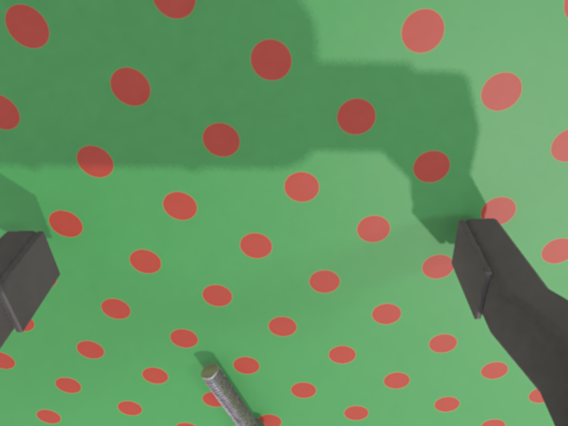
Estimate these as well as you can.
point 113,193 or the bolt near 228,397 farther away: The bolt near 228,397
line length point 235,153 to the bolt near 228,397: 8.1 cm
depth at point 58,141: 11.2 cm
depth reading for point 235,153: 11.0 cm
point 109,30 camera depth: 9.7 cm
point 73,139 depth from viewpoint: 11.1 cm
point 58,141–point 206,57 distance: 4.1 cm
